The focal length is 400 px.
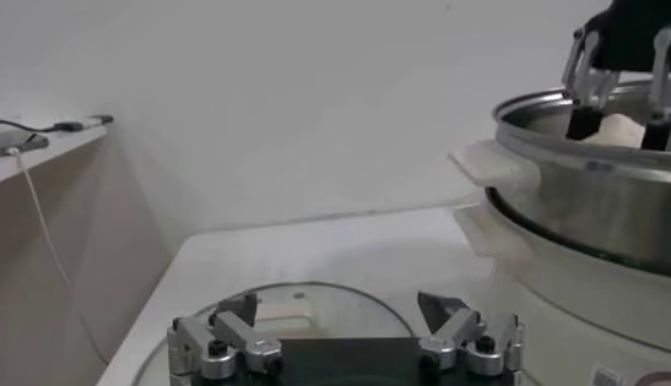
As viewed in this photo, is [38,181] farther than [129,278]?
No

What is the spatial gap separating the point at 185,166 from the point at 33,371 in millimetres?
582

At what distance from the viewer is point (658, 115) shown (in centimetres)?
27.3

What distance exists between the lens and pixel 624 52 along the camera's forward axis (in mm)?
289

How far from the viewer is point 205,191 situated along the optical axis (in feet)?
2.263

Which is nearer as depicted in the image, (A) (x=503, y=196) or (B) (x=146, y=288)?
(A) (x=503, y=196)

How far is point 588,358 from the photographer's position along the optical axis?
0.942 ft

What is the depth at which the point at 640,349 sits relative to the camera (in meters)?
0.262

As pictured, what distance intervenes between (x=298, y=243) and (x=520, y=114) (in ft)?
1.203

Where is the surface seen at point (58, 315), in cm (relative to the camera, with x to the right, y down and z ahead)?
(-54.7, 24.1, 75.6)

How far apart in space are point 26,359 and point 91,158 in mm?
480

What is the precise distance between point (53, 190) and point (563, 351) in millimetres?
769

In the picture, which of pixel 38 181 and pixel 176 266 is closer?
pixel 176 266

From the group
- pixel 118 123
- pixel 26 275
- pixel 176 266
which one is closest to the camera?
pixel 176 266

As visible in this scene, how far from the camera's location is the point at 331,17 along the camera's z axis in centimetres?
60.9

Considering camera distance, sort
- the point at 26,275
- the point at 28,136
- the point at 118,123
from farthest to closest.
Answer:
the point at 26,275, the point at 118,123, the point at 28,136

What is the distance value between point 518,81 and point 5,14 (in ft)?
2.593

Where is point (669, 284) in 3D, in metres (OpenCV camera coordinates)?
(0.192, 0.053, 0.237)

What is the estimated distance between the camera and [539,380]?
333mm

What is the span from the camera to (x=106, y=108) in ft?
2.086

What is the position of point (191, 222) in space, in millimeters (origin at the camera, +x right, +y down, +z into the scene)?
(-257, 53, 706)

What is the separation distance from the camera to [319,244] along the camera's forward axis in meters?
0.625

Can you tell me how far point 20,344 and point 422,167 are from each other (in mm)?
868
